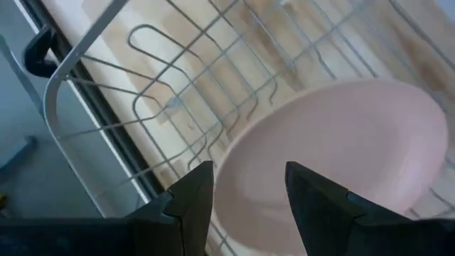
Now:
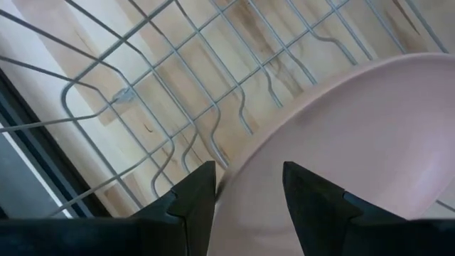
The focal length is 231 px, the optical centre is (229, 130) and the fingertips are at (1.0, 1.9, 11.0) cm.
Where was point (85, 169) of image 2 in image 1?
[147, 155]
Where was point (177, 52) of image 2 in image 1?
[208, 70]
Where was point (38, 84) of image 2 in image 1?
[119, 98]
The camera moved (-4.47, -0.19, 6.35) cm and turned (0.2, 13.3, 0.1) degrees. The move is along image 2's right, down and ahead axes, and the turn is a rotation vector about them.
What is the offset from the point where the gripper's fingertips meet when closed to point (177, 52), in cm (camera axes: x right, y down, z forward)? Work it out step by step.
Match in image 1: (208, 70)
Lens distortion: small
Corrected for the turn = (208, 70) rotated by (-0.2, -13.3, -0.1) degrees = (152, 68)
Disparity in x = 152 - 177 = -25 px
Pixels from centre = 152 - 229 = -77 px
Depth = (focal length · move right - pixels from centre · move ahead) / disparity = (231 · (-4.47) - (-77) · 6.35) / (-25) = (-1032.57 - (-488.95)) / (-25) = -543.62 / (-25) = 21.7 cm
Right of the camera = (x - centre x) · depth / focal length = (177 - 229) · 21.7 / 231 = -4.9 cm
Down from the camera = (y - centre y) · depth / focal length = (52 - 130) · 21.7 / 231 = -7.3 cm
From the fingertips = (right, down, depth) - fingertips = (-4.9, -7.3, 21.7) - (1.0, 1.9, 11.0) = (-5.9, -9.2, 10.7) cm
Between the fingers? no
